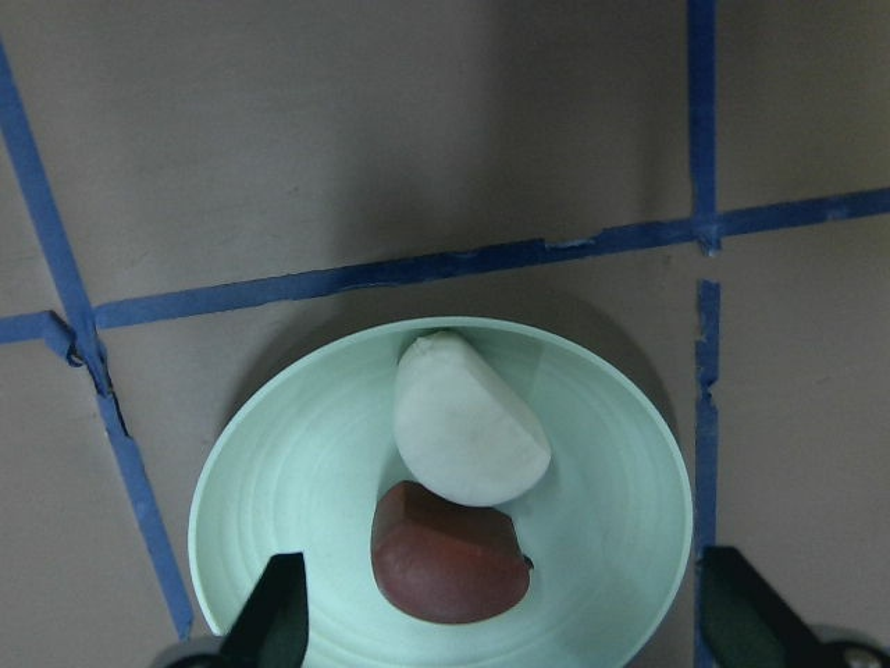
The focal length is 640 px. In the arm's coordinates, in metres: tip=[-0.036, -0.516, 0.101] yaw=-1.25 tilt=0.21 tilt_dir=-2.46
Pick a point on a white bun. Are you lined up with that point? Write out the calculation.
White bun: pixel (467, 440)
Going straight down, the gripper lands at: (471, 447)
Gap right in the image ≈ 0.000 m
Gap up in the image ≈ 0.002 m
Image right, in the arm's axes = (cos(yaw), sin(yaw)) = (cos(-1.25), sin(-1.25)) = (0.315, -0.949)
Image up, in the arm's axes = (-sin(yaw), cos(yaw)) = (0.949, 0.315)
Move = gap right × image right + gap up × image up = 0.000 × (0.315, -0.949) + 0.002 × (0.949, 0.315) = (0.002, 0.001) m
Goal = tip + move = (-0.036, -0.516) + (0.002, 0.001) = (-0.034, -0.515) m
Length of the move = √(0.002² + 0.001²) = 0.002 m
Lined up (within 0.02 m)? 0.002 < 0.02, so yes
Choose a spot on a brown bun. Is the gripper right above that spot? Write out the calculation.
Brown bun: pixel (448, 550)
Going straight down, the gripper lands at: (471, 447)
Gap right in the image ≈ -0.008 m
Gap up in the image ≈ -0.044 m
Image right, in the arm's axes = (cos(yaw), sin(yaw)) = (cos(-1.25), sin(-1.25)) = (0.315, -0.949)
Image up, in the arm's axes = (-sin(yaw), cos(yaw)) = (0.949, 0.315)
Move = gap right × image right + gap up × image up = -0.008 × (0.315, -0.949) + (-0.044) × (0.949, 0.315) = (-0.044, -0.006) m
Goal = tip + move = (-0.036, -0.516) + (-0.044, -0.006) = (-0.080, -0.522) m
Length of the move = √((-0.044)² + (-0.006)²) = 0.044 m
Lined up (within 0.02 m)? 0.044 ≥ 0.02, so no
